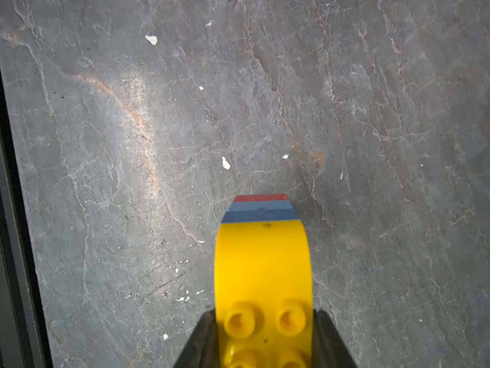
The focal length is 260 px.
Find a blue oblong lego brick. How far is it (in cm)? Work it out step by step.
Pixel: (255, 215)
Opposite edges: (223, 217), (297, 213)
Size in pixels = sqrt((297 - 223)^2 + (217 - 213)^2) = 74 px
Real size: about 3.1 cm
Distance = focal length * real size / size in pixels = 260 * 3.1 / 74 = 10.9 cm
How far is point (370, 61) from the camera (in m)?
0.225
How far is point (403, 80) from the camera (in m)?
0.226
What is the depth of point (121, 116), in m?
0.231
